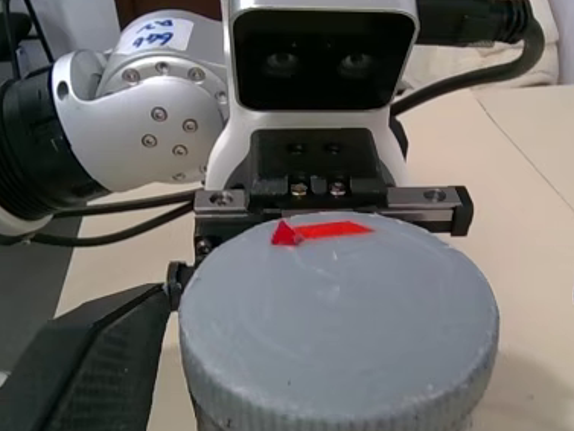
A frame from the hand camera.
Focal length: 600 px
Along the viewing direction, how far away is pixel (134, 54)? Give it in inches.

9.3

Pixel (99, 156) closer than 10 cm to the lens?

no

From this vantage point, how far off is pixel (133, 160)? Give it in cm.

24.9

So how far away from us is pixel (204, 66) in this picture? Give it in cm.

23.4

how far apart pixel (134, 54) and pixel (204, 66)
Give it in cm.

2.7

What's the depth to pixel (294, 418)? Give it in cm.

7.3

